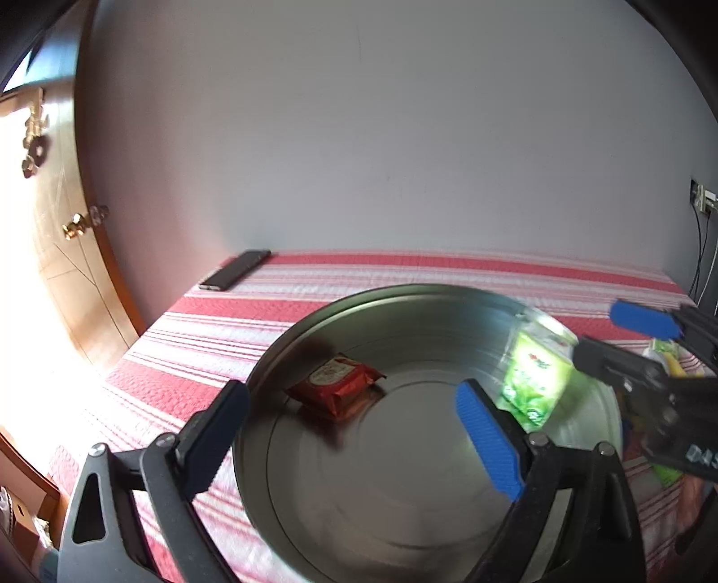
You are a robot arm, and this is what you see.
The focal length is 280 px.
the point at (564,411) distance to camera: 0.165 meters
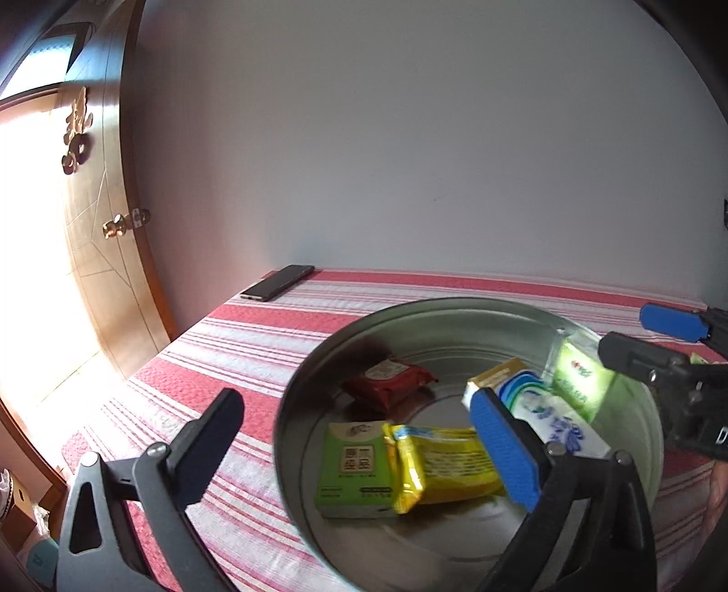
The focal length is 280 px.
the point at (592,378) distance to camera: 0.137 meters
